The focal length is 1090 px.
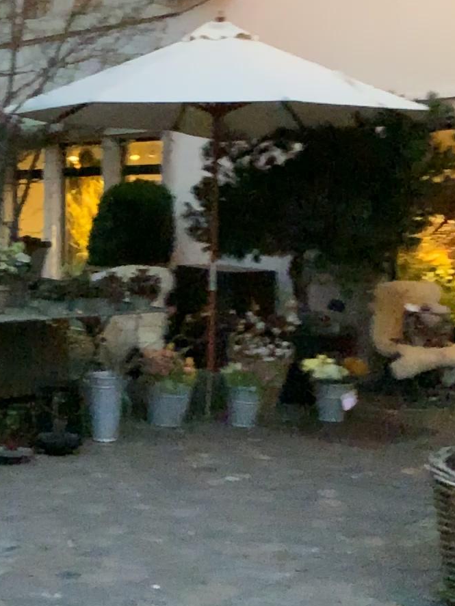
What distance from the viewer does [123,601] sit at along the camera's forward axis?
144 inches

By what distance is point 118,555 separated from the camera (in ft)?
13.5

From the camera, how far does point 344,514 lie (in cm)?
487

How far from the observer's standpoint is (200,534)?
443 cm

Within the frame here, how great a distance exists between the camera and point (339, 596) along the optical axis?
386 centimetres

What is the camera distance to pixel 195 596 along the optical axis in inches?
148
